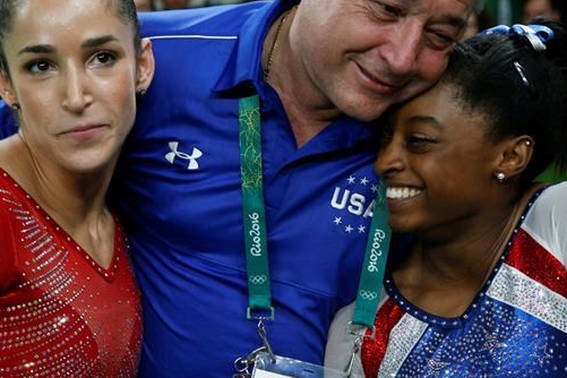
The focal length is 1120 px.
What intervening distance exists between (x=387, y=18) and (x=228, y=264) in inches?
24.2

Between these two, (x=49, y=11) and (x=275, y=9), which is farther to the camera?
(x=275, y=9)

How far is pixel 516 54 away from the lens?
227cm

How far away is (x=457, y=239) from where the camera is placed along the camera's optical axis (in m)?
2.34

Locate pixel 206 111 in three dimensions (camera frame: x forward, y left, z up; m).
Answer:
(2.45, 0.17, 0.17)

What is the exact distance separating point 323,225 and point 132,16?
589 millimetres

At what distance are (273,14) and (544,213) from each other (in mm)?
783

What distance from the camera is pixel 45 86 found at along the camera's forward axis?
2.10 metres

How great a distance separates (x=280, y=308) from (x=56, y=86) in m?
0.66

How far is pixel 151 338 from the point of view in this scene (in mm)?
2382

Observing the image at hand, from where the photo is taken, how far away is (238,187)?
94.7 inches

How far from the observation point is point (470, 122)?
222cm

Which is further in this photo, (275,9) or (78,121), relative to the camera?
(275,9)

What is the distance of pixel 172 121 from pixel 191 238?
10.5 inches

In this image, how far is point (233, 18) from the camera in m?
2.63

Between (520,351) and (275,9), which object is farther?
(275,9)

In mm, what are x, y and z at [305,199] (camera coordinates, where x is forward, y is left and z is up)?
(2396, -46, -23)

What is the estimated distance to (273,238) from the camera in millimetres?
2381

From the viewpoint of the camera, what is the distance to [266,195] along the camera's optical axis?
2405 mm

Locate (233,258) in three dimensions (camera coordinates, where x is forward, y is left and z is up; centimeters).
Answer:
(239, 11, -15)

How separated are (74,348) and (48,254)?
18cm
